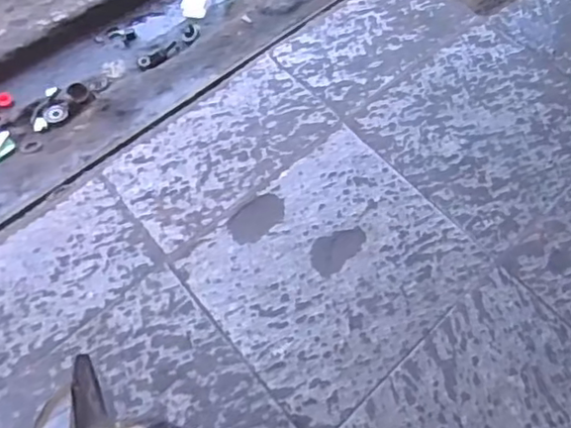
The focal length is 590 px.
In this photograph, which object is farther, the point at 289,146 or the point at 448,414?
the point at 289,146

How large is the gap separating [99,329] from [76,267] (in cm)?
9.0

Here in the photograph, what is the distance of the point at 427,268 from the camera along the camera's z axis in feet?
2.400

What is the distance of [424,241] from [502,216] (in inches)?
4.25

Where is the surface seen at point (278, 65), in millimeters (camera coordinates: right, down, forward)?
(-8, -229, 907)

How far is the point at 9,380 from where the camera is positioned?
774mm

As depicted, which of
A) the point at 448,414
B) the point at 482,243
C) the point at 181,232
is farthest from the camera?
the point at 181,232

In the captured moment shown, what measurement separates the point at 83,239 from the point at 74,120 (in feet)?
0.806

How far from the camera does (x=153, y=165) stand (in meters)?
0.873

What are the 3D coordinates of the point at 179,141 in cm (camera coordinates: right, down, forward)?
(-14.2, -10.8, 88.0)

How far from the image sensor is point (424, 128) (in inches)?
32.05

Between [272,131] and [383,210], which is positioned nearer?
[383,210]

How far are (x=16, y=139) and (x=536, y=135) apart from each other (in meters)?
0.778

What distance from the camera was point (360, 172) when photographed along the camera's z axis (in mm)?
804

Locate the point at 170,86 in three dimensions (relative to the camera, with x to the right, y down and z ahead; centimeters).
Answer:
(-17.2, -20.4, 96.6)

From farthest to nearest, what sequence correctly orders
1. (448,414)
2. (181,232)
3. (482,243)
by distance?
(181,232)
(482,243)
(448,414)

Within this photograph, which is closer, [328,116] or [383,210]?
[383,210]

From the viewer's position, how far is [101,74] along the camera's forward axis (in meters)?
1.036

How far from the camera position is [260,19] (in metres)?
0.995

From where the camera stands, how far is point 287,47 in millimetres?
922

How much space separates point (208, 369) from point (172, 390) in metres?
0.042

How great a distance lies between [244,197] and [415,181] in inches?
8.95

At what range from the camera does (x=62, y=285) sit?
813mm
